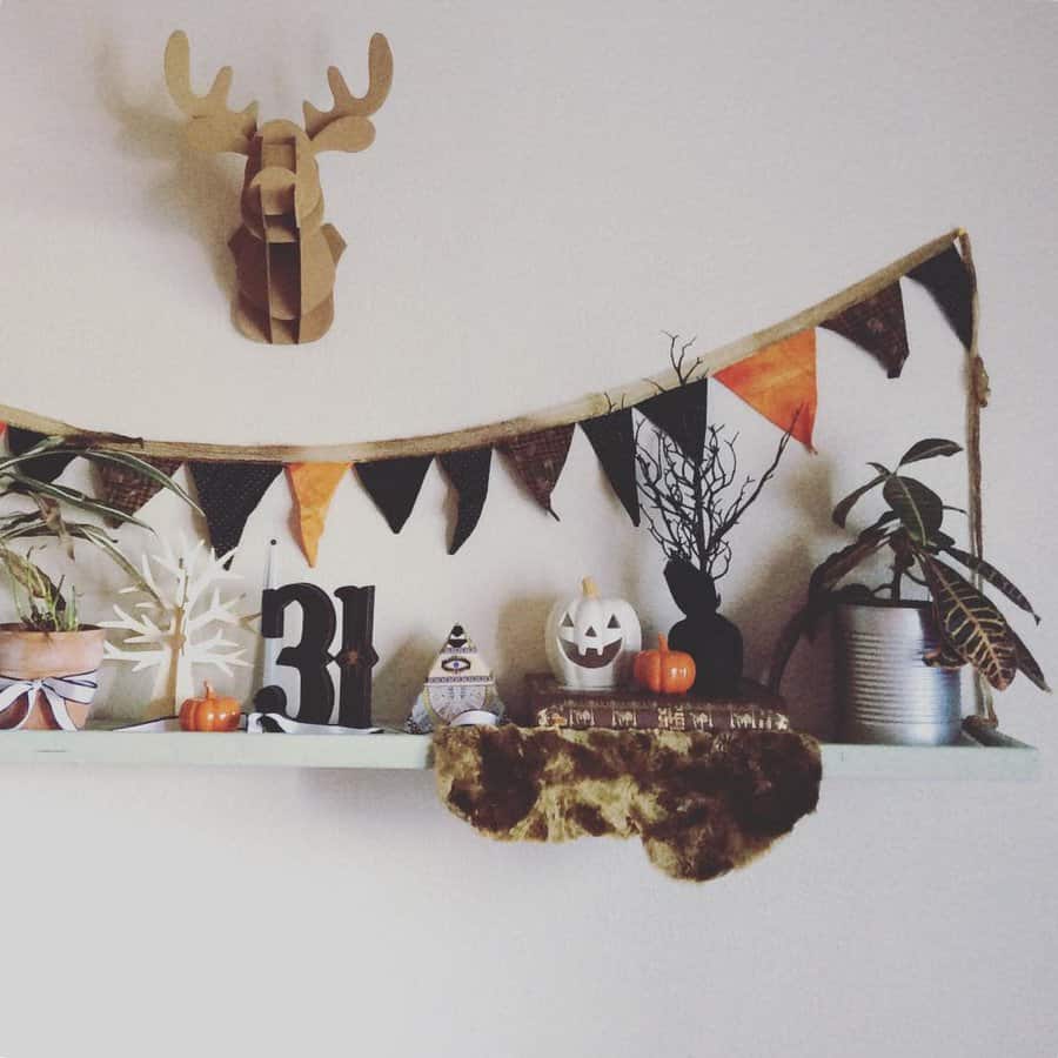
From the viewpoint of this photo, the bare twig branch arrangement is 44 inches away.
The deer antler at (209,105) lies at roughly 43 inches from the camera.
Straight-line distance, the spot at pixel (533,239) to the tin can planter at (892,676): 19 inches.
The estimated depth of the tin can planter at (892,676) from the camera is 42 inches.
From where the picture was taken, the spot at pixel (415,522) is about 46 inches away.
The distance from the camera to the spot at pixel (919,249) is 47 inches.
